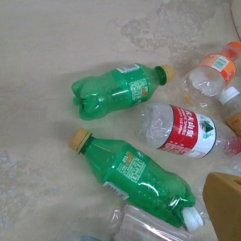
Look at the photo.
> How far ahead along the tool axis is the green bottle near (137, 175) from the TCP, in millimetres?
Looks like 120 mm.
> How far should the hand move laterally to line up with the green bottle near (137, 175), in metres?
Probably 0.053 m right.
